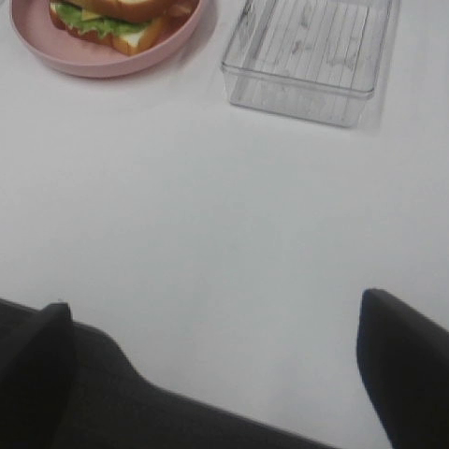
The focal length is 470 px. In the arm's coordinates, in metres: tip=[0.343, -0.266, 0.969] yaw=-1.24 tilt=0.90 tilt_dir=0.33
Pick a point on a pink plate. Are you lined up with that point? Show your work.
Pink plate: pixel (67, 53)
Where the gripper would land if it went straight down: (202, 423)
Error right in the image ≈ -0.137 m
Error up in the image ≈ 0.347 m
Image right, in the arm's axes = (cos(yaw), sin(yaw)) = (cos(-1.24), sin(-1.24)) = (0.325, -0.946)
Image up, in the arm's axes = (-sin(yaw), cos(yaw)) = (0.946, 0.325)
Move = error right · image right + error up · image up = -0.137 · (0.325, -0.946) + 0.347 · (0.946, 0.325) = (0.284, 0.242) m
Goal = tip + move = (0.343, -0.266) + (0.284, 0.242) = (0.627, -0.024) m
Length of the move = √(0.284² + 0.242²) = 0.373 m
Lined up (within 0.02 m)? 0.373 ≥ 0.02, so no
